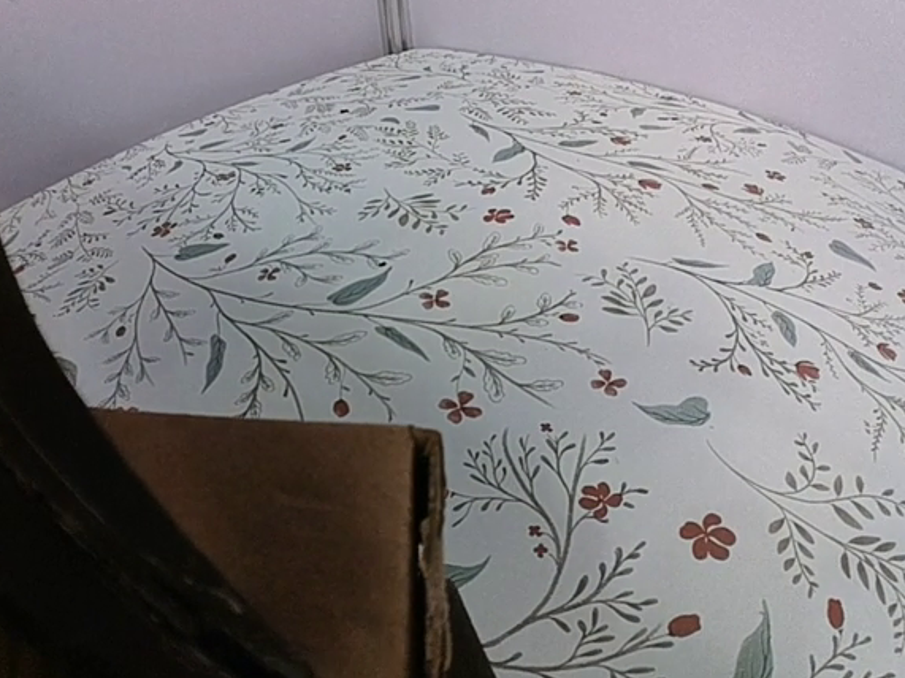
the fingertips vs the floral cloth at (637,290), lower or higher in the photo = lower
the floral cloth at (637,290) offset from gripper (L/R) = 10.2 cm right
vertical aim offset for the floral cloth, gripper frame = 0.6 cm up
